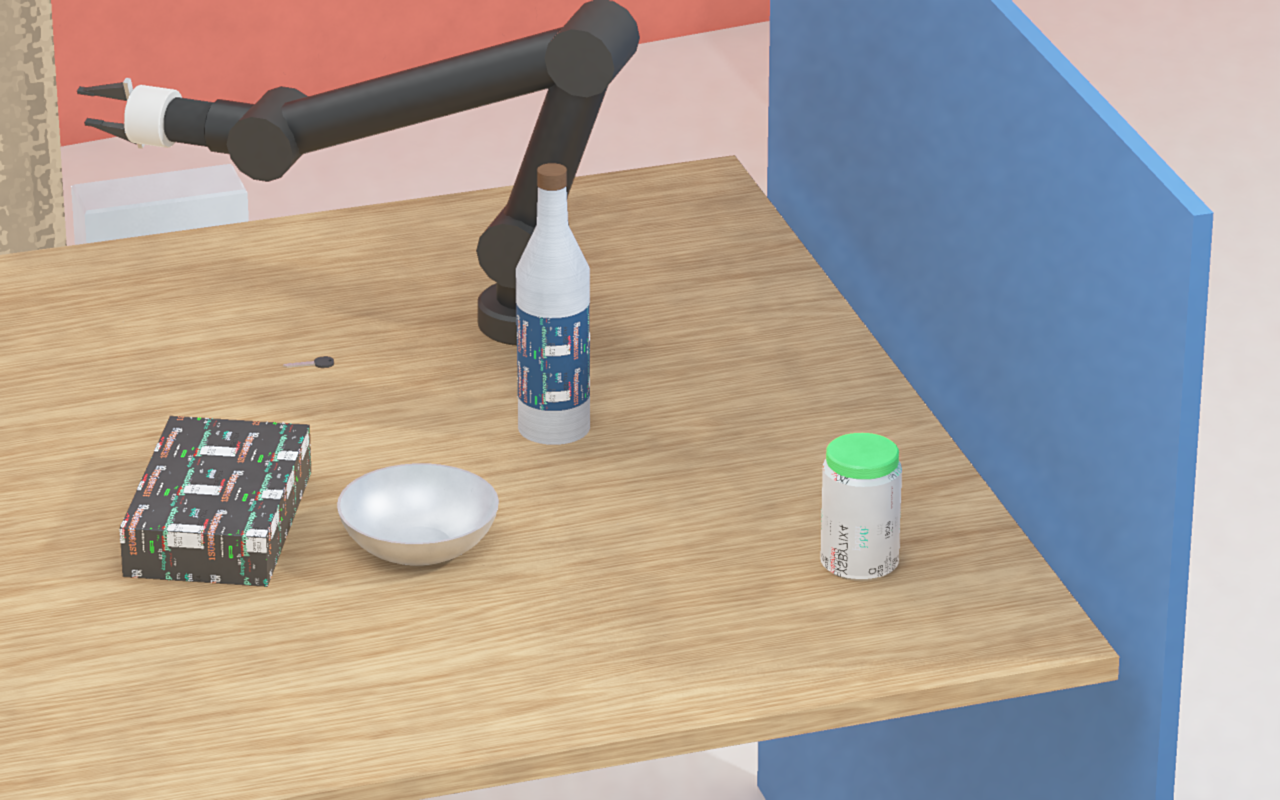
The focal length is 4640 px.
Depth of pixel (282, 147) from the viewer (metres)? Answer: 5.03 meters
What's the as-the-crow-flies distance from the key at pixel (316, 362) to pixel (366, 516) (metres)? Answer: 0.36 meters
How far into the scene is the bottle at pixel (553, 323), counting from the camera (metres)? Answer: 4.79 meters
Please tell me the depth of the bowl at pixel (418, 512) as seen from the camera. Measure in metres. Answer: 4.71 meters
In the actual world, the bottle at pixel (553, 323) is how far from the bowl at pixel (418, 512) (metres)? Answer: 0.25 meters
